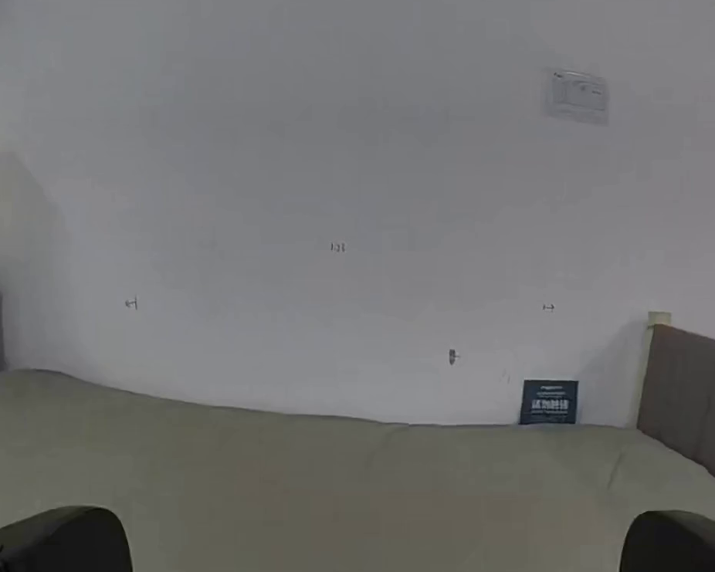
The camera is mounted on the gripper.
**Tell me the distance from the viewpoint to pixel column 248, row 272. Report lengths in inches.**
around 47.7 inches

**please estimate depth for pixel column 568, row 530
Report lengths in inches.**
around 24.0 inches

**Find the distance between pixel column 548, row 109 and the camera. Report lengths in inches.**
around 44.6 inches

